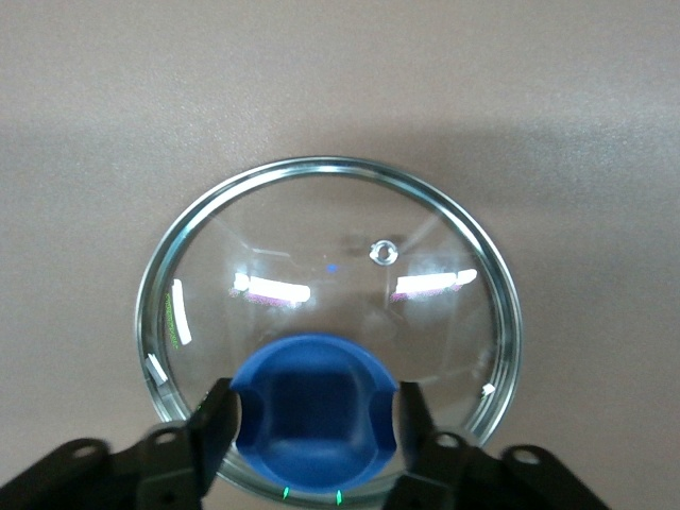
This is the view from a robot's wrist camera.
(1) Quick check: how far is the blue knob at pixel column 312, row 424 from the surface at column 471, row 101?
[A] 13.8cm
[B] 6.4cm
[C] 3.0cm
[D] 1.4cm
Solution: A
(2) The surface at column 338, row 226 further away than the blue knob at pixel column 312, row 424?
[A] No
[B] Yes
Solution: B
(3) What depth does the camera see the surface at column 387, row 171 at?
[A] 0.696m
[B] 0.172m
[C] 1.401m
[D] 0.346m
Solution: B
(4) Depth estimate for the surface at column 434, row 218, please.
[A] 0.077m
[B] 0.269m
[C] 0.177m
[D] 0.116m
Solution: C
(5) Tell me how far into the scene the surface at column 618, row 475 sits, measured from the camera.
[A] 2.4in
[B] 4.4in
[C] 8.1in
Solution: C
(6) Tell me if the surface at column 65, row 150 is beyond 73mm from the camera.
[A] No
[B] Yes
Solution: B
